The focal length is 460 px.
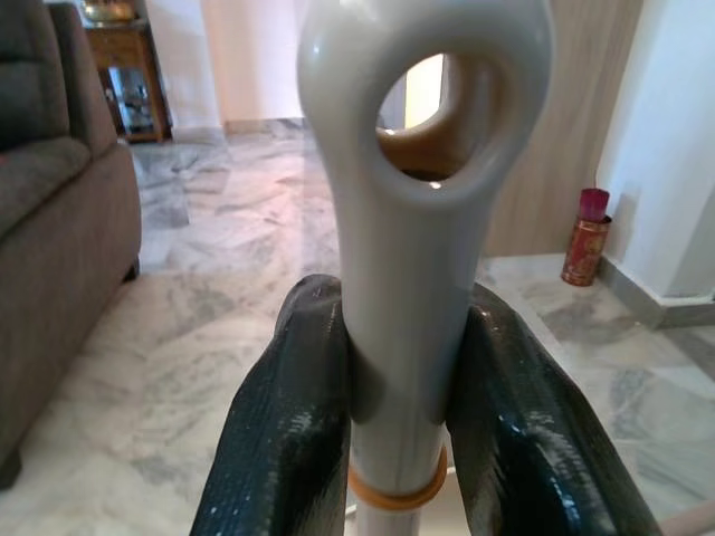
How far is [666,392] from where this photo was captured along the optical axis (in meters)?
1.071

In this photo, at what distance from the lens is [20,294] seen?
0.847 m

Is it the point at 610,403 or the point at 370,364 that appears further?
the point at 610,403

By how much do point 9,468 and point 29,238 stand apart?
1.464ft

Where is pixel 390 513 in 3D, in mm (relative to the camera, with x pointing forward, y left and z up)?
(99, -6, -54)

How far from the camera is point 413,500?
0.096 m

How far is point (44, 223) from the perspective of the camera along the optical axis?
0.921 meters

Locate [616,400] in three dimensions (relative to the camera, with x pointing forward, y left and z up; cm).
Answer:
(105.3, -58.3, -30.7)

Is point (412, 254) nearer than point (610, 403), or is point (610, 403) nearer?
point (412, 254)

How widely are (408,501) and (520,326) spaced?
45 millimetres

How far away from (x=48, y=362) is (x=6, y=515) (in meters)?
0.280

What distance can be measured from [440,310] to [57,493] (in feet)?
3.632

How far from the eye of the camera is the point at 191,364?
1170mm

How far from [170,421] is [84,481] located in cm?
18.7

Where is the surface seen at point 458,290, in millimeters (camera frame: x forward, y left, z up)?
(66, -14, -3)

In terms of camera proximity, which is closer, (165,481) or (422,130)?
(422,130)

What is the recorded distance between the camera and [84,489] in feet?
2.907

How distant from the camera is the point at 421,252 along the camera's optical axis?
2.38 inches

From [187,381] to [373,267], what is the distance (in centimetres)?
117.7

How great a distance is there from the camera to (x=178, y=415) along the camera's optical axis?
1.030 metres

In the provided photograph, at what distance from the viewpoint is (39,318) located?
0.896 metres
